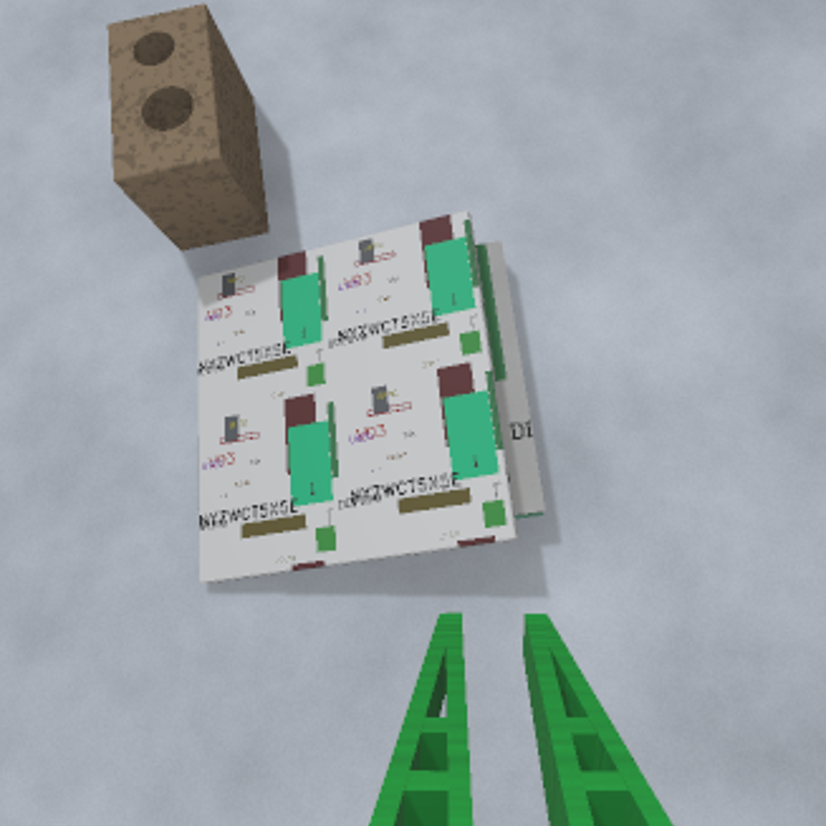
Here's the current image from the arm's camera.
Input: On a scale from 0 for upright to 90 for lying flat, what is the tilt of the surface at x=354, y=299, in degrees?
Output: 79
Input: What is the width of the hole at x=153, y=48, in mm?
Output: 15
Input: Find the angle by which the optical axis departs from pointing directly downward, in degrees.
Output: 16
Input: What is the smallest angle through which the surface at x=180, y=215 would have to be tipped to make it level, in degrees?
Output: 90
